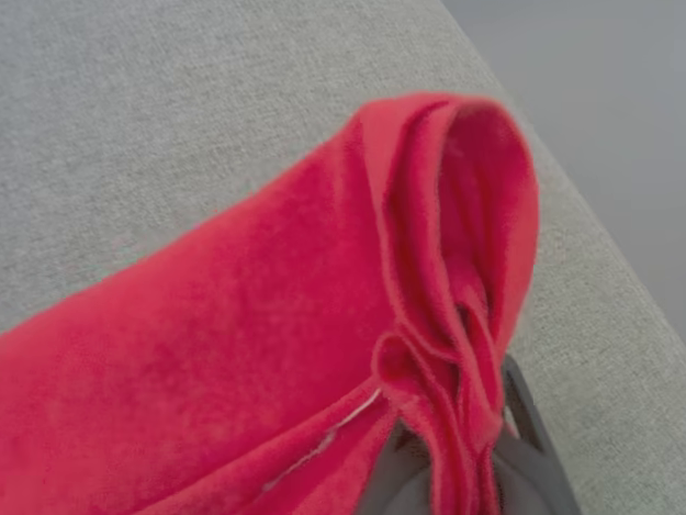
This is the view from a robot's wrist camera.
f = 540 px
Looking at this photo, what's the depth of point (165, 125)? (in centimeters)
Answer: 25.7 centimeters.
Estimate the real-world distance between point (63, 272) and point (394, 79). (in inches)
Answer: 6.4 inches.
